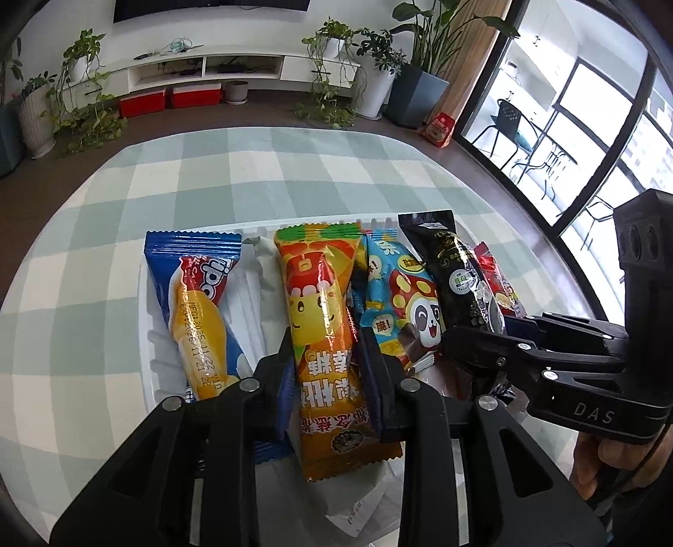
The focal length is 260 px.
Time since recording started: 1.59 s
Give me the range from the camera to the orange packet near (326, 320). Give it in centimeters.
10.4

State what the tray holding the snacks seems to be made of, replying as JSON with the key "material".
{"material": "plastic"}

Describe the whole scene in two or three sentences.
Colourful snack packets sit in a white tray on a table with a pale green and white checked cloth, with black gripper jaws reaching in from the bottom and right edges. Behind the table are a low white cabinet, several potted plants and large glass doors.

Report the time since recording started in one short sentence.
The time since recording started is 1.59 s.

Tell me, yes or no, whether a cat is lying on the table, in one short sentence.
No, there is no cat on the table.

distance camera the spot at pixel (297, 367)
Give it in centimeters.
9.9

